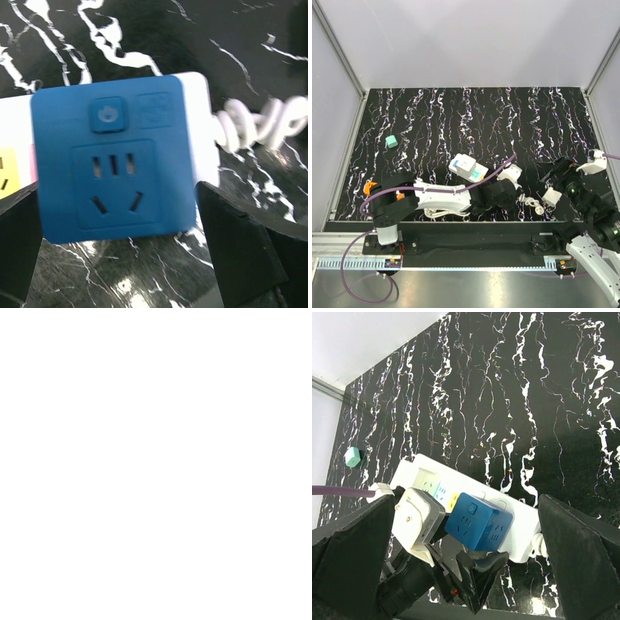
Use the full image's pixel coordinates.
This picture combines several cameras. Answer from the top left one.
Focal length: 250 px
sideways offset the plug @ (x=114, y=157) vs gripper
0.3 cm to the left

